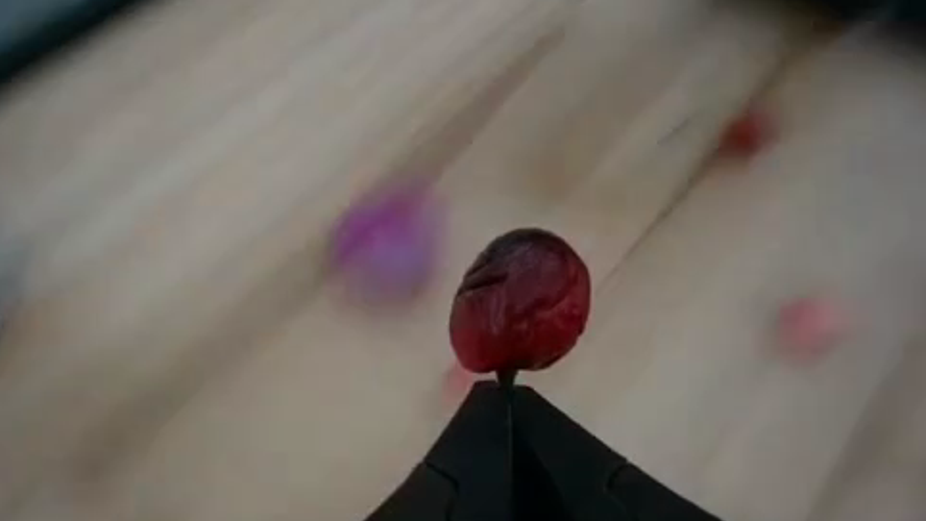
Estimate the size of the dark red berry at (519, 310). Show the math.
Actual span ≈ 2.7 cm
Edge pixels: (489, 372), (557, 236)
Span in pixels = √((557 - 489)² + (372 - 236)²) = 152 px
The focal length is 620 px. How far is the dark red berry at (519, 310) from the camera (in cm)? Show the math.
Distance = focal length × actual span / span in pixels = 620 × 2.7 / 152 = 11.0 cm
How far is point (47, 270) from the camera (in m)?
0.345
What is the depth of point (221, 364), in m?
0.315
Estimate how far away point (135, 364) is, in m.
0.316
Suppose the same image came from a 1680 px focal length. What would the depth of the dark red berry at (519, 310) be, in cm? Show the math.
Distance = focal length × actual span / span in pixels = 1680 × 2.7 / 152 = 29.8 cm
